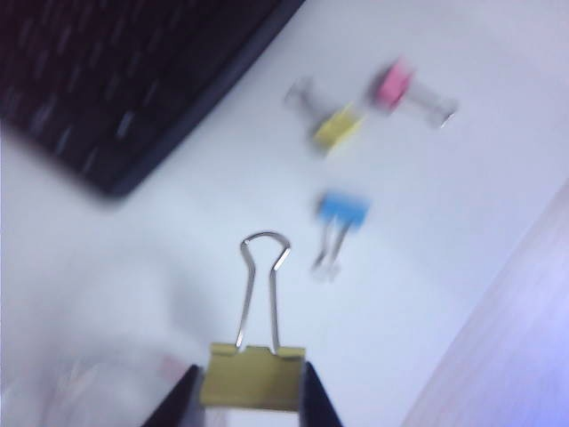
If the pink clip at (394,86) were pushed directly toward the centre of the photo, which way would it move in the image, right or left? Answer: left
Of two statements, 'the pink clip at (394,86) is left of the centre' and 'the pink clip at (394,86) is right of the centre', which is true, the second or the first? Answer: the second
